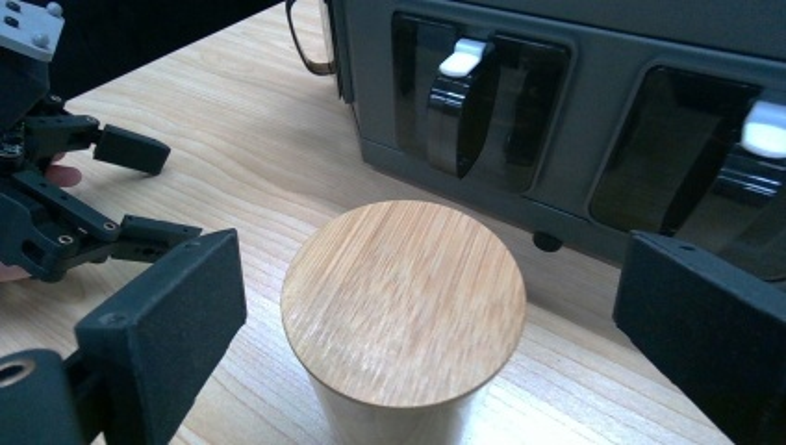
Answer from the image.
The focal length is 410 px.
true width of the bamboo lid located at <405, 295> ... 6.1 cm
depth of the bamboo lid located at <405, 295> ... 10.3 cm
